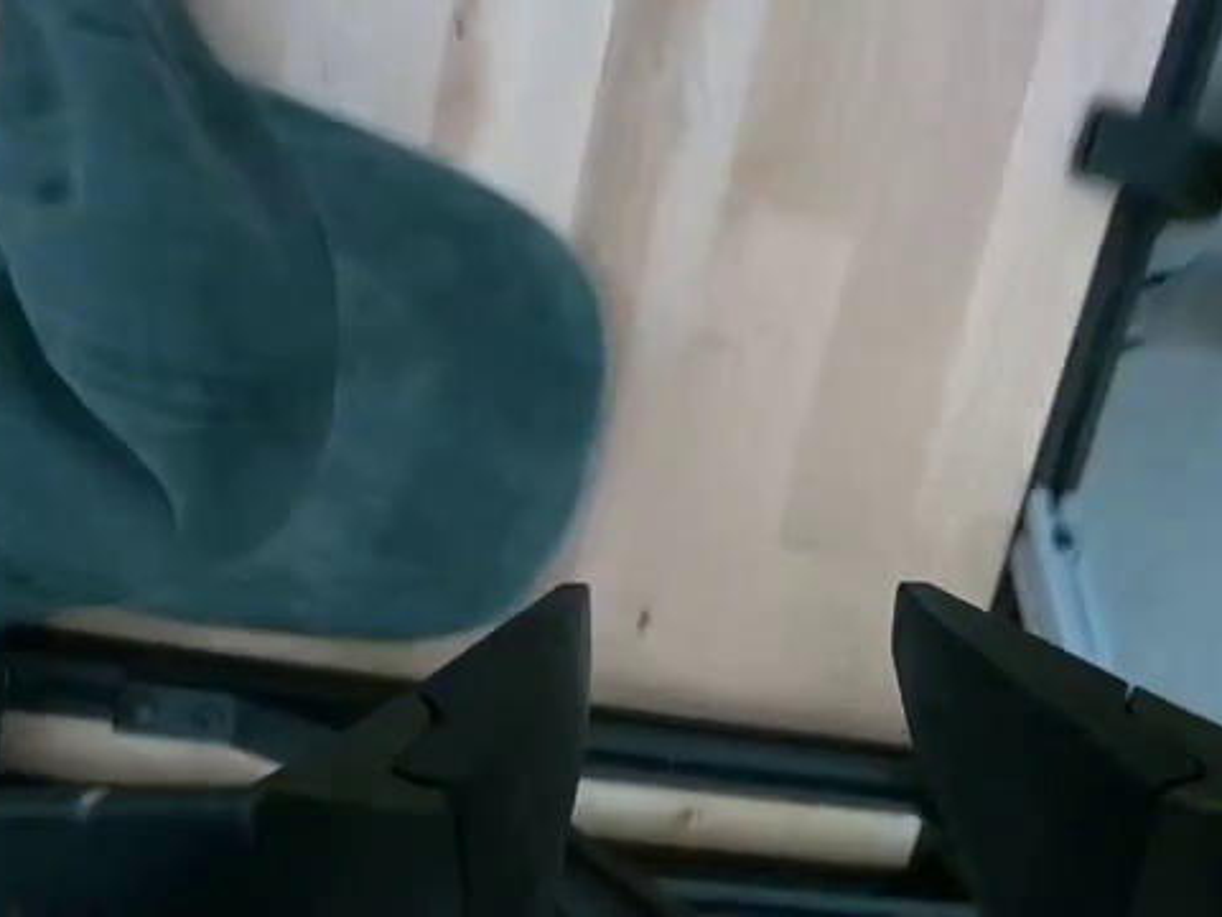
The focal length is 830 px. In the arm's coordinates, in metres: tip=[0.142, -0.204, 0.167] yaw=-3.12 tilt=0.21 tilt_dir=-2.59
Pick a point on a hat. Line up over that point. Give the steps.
Hat: pixel (235, 408)
Where the gripper would land: (600, 399)
Gap right in the picture ≈ -0.099 m
Gap up in the picture ≈ 0.009 m
Picture right, in the arm's axes = (cos(yaw), sin(yaw)) = (cos(-3.12), sin(-3.12)) = (-1.000, -0.022)
Picture up, in the arm's axes = (-sin(yaw), cos(yaw)) = (0.022, -1.000)
Move = gap right × picture right + gap up × picture up = -0.099 × (-1.000, -0.022) + 0.009 × (0.022, -1.000) = (0.099, -0.007) m
Goal = tip + move = (0.142, -0.204) + (0.099, -0.007) = (0.241, -0.211) m
Length of the move = √(0.099² + (-0.007)²) = 0.099 m
Lined up to begin with (within 0.02 m)? 0.099 ≥ 0.02, so no
